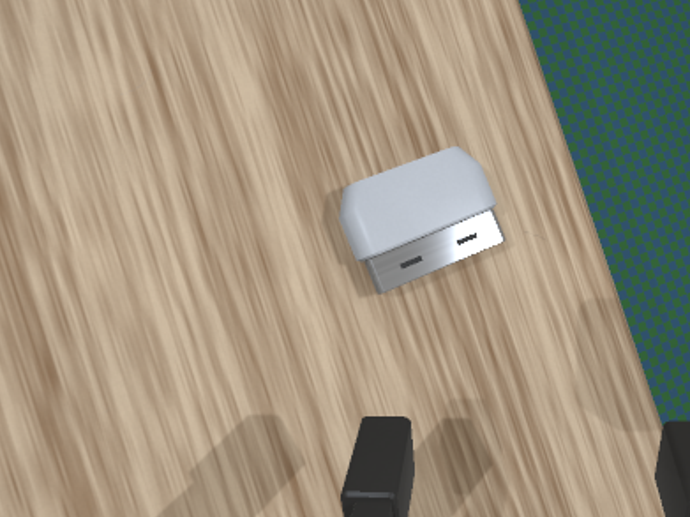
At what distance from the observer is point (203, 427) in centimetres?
15.0

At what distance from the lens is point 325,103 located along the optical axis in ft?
0.514

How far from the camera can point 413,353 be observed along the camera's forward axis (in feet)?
0.504

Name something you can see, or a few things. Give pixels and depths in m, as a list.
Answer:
- plug (420,217): 0.144 m

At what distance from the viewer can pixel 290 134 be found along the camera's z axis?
0.510 feet

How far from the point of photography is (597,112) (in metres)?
1.077
